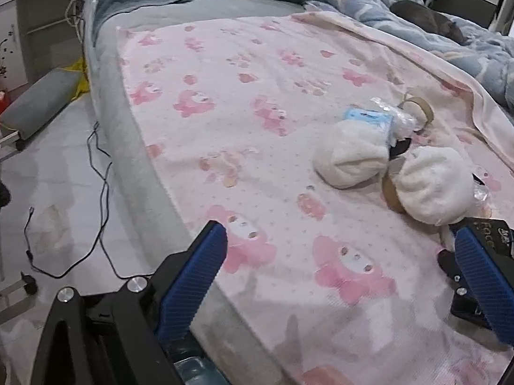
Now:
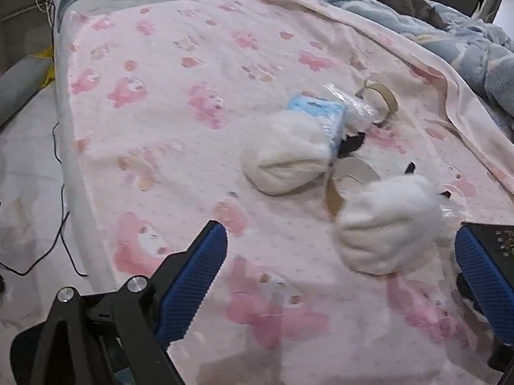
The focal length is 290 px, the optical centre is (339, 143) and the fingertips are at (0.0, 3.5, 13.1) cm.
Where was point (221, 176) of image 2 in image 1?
[297, 174]
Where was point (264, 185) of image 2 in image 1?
[336, 180]
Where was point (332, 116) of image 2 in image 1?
[382, 125]
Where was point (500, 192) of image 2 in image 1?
out of view
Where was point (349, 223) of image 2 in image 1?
[408, 205]
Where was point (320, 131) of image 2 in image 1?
[380, 136]
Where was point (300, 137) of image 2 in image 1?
[365, 140]
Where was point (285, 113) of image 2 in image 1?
[346, 121]
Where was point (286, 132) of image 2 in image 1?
[354, 136]
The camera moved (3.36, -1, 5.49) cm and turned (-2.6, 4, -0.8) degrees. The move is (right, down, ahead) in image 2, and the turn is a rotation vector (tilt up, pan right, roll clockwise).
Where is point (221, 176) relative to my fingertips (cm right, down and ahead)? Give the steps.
Same point in image 1: (297, 174)
Lens distortion: too large to triangulate
Depth ≈ 21.4 cm
Right of the camera ≈ -9.2 cm
Down from the camera ≈ 2.6 cm
From the fingertips = (right, down, depth) - fingertips = (-9.2, 2.6, 21.4) - (0.0, 3.5, 13.1) = (-9.2, -0.9, 8.3) cm
Between the fingers? no
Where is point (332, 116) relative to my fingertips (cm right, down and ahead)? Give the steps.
Same point in image 1: (382, 125)
Lens distortion: small
With the camera's turn undone = (382, 125) rotated by (2.6, -4, 0.8) degrees = (362, 112)
Disparity in x = 362 - 332 = 30 px
Pixels from centre = 362 - 339 = 23 px
Depth = (focal length * move right - pixels from centre * move ahead) / disparity = (290 * 3.36 - 23 * 5.49) / 30 = (974.4 - 126.27) / 30 = 848.13 / 30 = 28.3 cm
Right of the camera = (x - centre x) * depth / focal length = (332 - 339) * 28.3 / 290 = -0.7 cm
Down from the camera = (y - centre y) * depth / focal length = (116 - 143) * 28.3 / 290 = -2.6 cm
From the fingertips = (right, down, depth) - fingertips = (-0.7, -2.6, 28.3) - (0.0, 3.5, 13.1) = (-0.7, -6.1, 15.2) cm
Between the fingers? no
